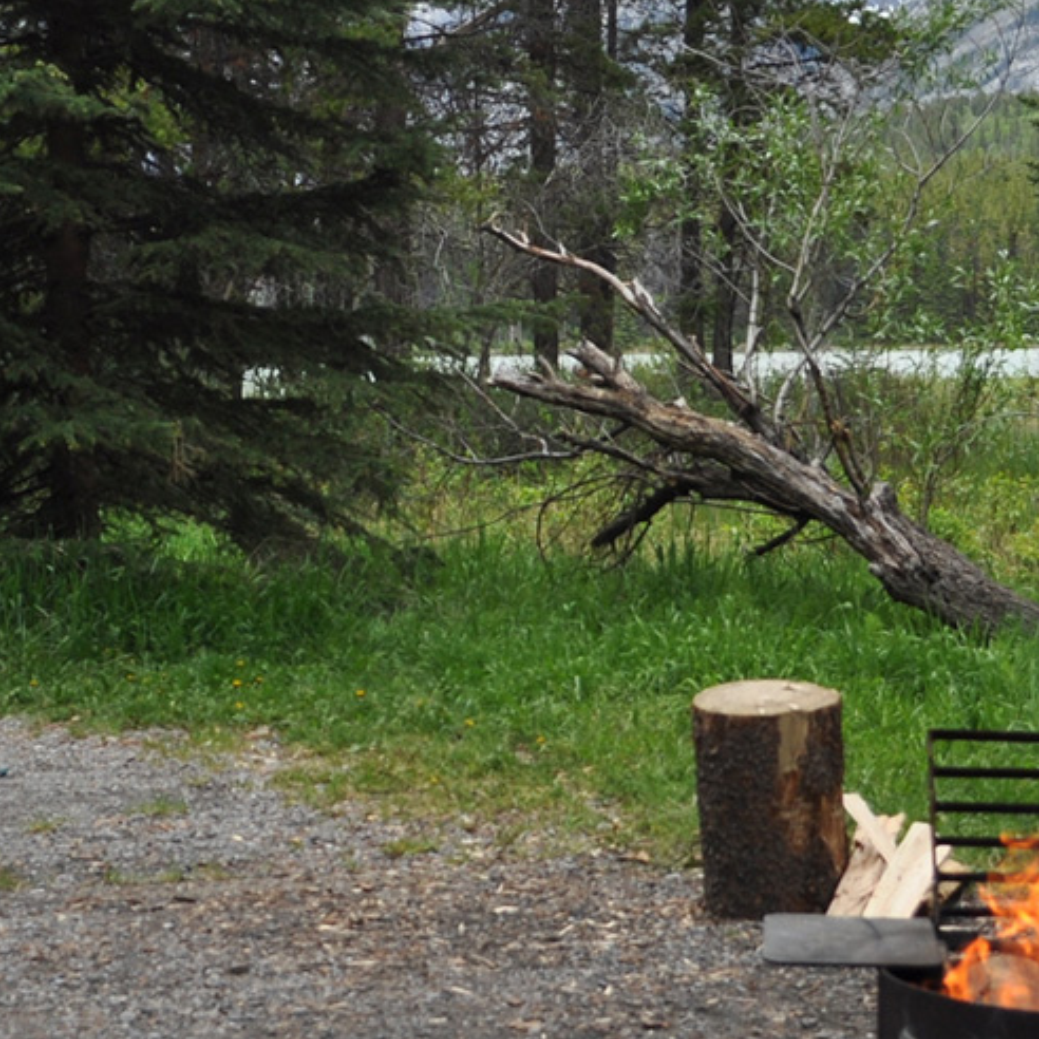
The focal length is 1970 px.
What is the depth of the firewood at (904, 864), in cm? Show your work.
Opposite edges: (925, 823), (876, 918)
Physical size: about 28.3 cm
Apparent size = sqrt((925 - 876)^2 + (918 - 823)^2) = 107 px
Depth = focal length * physical size / apparent size = 1970 * 28.3 / 107 = 521.0 cm
